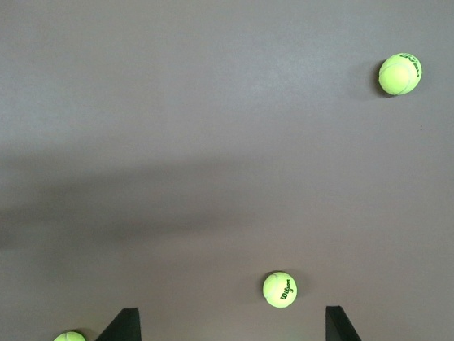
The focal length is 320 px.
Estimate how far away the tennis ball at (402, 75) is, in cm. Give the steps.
Physical size ≈ 6.4 cm
Endpoints: (386, 60), (414, 87)
Size in pixels = √((414 - 386)² + (87 - 60)²) = 39 px
Depth = focal length · physical size / size in pixels = 320 · 6.4 / 39 = 52.5 cm
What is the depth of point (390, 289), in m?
0.672
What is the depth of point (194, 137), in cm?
57.9
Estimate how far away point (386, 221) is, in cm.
63.2
